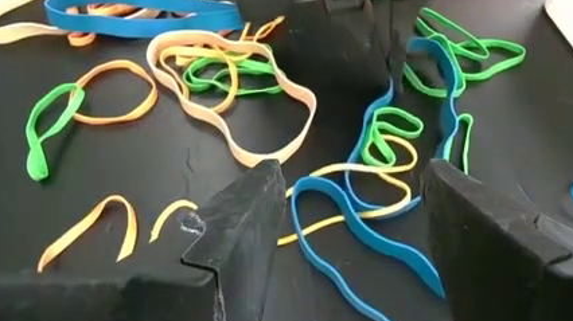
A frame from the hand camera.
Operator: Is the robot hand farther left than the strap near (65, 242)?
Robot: no
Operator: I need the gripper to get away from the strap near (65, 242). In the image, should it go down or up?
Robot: up
